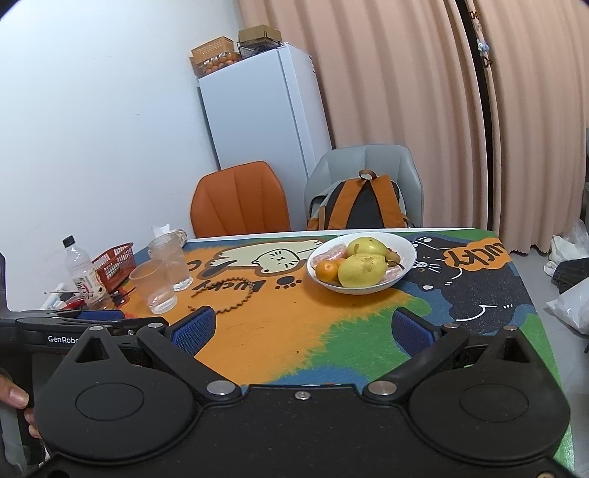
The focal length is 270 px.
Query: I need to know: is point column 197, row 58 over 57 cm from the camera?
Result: Yes
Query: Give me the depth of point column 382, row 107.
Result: About 144.6 cm
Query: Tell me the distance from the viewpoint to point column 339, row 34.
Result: About 130.7 cm
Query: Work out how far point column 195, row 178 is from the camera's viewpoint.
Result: About 129.6 cm
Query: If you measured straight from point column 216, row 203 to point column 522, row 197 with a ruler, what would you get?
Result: About 183.0 cm
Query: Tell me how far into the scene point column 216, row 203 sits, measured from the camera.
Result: About 131.0 cm
